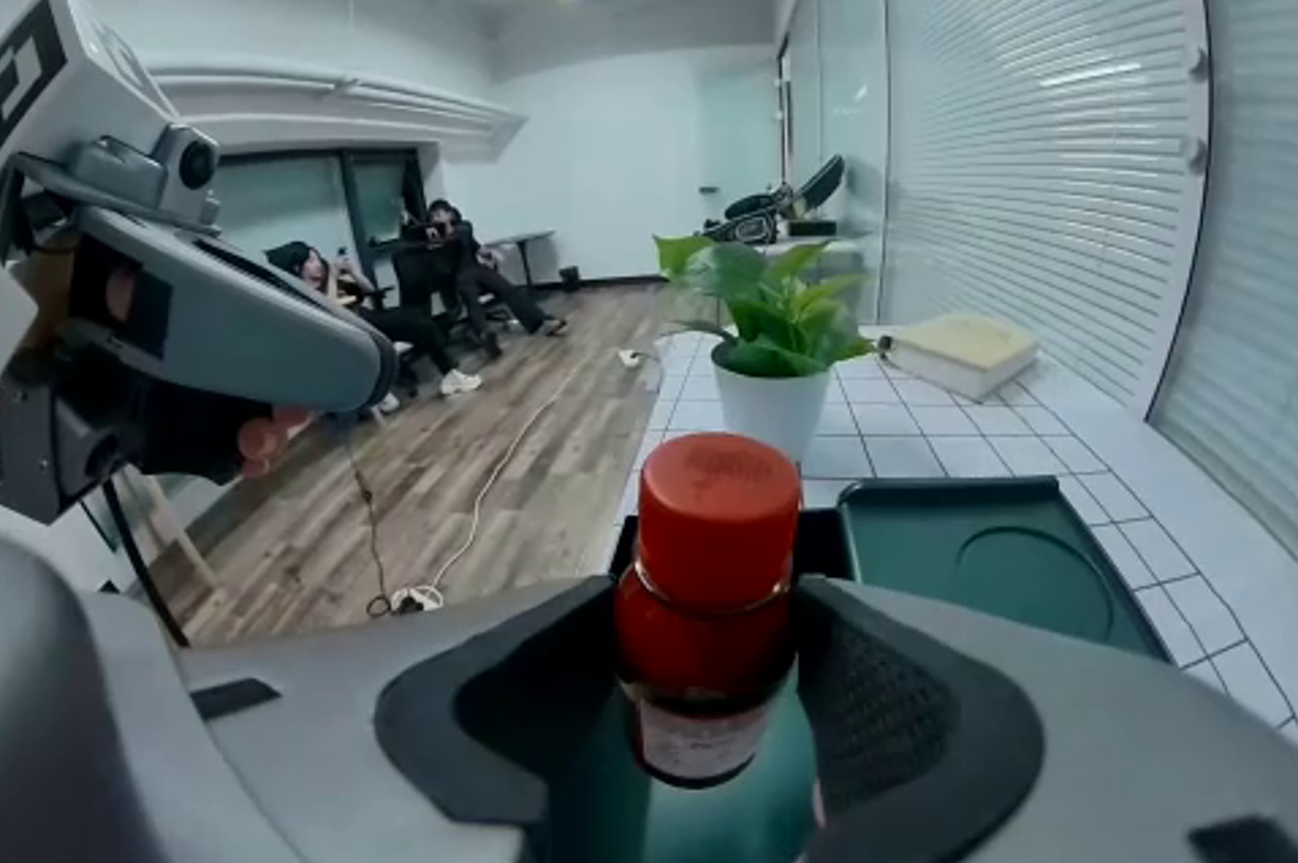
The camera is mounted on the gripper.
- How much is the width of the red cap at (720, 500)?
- Around 3.2 cm
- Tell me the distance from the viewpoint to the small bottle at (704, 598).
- Around 8.3 cm
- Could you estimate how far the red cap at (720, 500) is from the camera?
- Around 8.0 cm
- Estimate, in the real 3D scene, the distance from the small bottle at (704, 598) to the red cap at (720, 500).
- Around 2.3 cm
